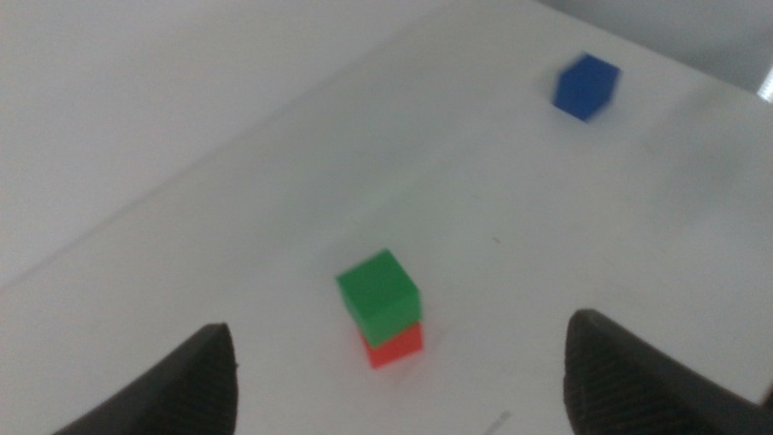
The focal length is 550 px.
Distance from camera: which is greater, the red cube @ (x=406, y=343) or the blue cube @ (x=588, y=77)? the blue cube
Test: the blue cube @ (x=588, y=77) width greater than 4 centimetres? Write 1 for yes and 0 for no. 1
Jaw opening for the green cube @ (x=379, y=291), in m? 0.055 metres
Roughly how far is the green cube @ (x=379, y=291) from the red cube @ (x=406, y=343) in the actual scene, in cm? 8.0 centimetres
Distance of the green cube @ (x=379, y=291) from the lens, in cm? 44.3 centimetres
